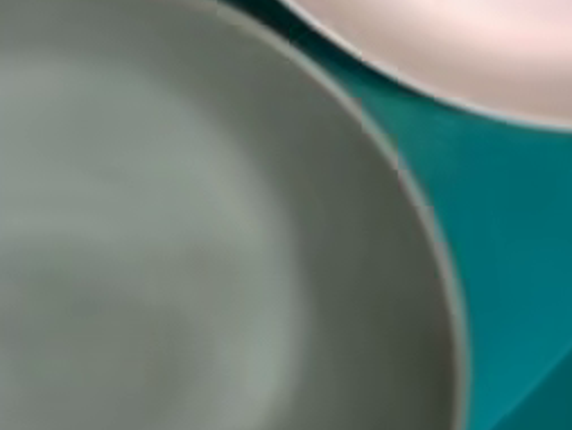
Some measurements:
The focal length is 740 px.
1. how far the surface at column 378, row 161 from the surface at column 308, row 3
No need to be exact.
approximately 3cm
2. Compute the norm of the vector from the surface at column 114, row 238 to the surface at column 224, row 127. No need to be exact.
approximately 3cm
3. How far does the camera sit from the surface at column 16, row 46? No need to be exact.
approximately 12cm
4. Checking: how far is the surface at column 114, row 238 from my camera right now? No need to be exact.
approximately 14cm
